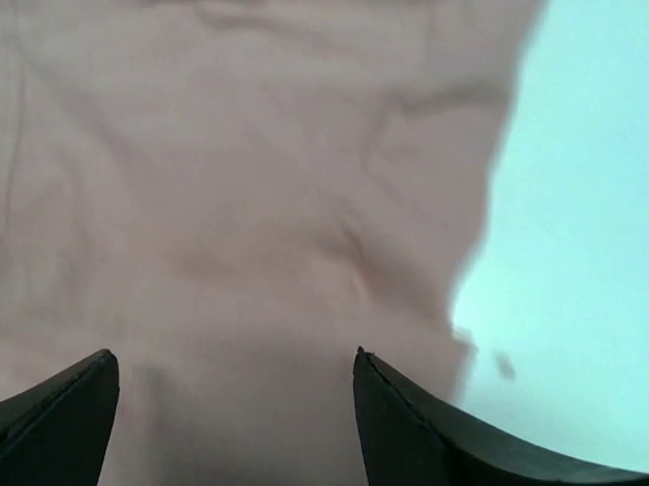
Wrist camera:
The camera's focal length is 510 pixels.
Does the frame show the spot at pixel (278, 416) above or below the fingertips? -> The spot at pixel (278, 416) appears below the fingertips in the frame.
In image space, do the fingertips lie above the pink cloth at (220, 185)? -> No.
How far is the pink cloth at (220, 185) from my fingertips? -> Distance from the claw tips to the pink cloth at (220, 185) is estimated at 90 mm.
